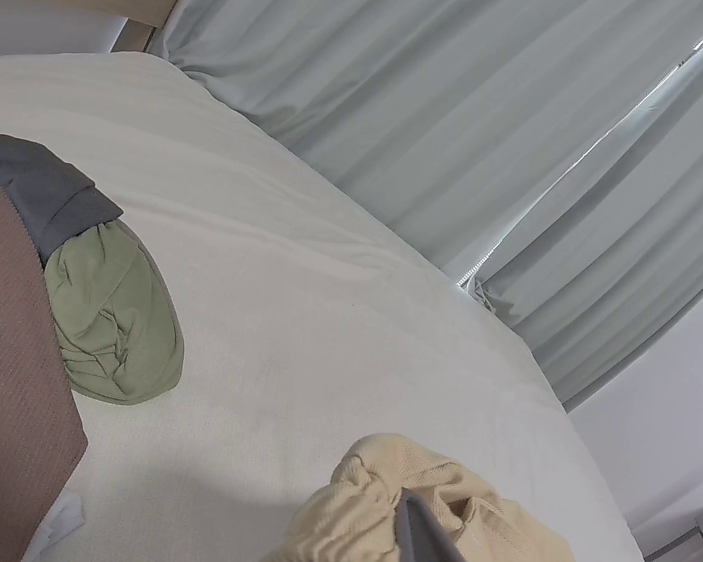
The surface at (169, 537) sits 0.134 m from the camera.
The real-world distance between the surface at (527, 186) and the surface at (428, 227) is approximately 0.419 m.
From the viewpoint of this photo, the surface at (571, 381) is 1.635 m away.
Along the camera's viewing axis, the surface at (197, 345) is 0.255 m out.
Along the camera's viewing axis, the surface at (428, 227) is 1.229 m out.
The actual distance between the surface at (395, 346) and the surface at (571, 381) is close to 1.764 m.
